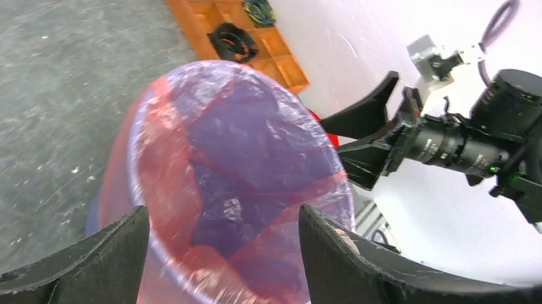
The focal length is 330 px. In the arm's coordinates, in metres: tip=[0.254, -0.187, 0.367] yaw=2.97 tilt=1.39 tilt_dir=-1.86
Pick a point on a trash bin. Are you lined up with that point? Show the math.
Trash bin: pixel (224, 157)
Where the gripper would land, going straight down: (78, 293)
Offset right in the image ≈ 0.116 m
Offset up in the image ≈ 0.150 m
Image right, in the arm's axes = (cos(yaw), sin(yaw)) = (cos(2.97), sin(2.97)) = (-0.985, 0.171)
Image up, in the arm's axes = (-sin(yaw), cos(yaw)) = (-0.171, -0.985)
Move = offset right * image right + offset up * image up = 0.116 * (-0.985, 0.171) + 0.150 * (-0.171, -0.985) = (-0.140, -0.128) m
Goal = tip + move = (0.254, -0.187) + (-0.140, -0.128) = (0.114, -0.315) m
Length of the move = sqrt((-0.140)^2 + (-0.128)^2) = 0.190 m
Lined up (within 0.02 m)? 0.190 >= 0.02, so no
